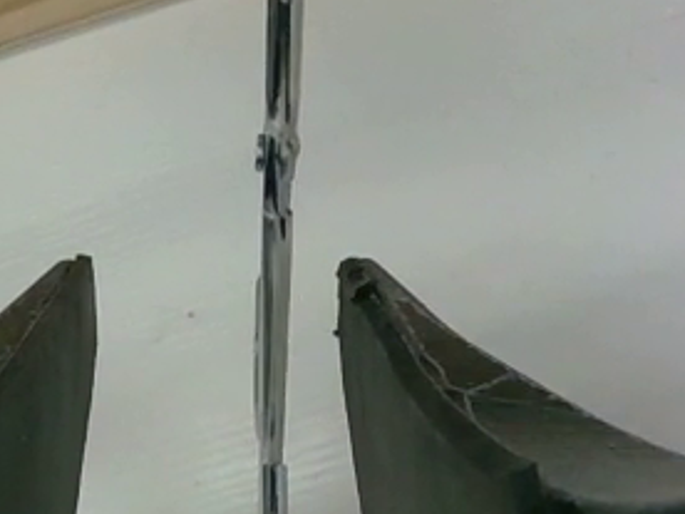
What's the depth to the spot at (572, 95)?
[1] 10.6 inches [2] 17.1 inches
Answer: 2
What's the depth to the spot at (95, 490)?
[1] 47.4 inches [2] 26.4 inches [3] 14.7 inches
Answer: 3
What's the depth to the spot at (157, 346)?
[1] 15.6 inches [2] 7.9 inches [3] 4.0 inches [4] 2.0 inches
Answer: 1
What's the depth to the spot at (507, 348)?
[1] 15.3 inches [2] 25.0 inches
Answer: 1
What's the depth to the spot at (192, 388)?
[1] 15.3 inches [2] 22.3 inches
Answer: 1
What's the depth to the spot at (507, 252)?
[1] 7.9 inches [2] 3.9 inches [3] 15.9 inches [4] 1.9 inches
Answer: 3
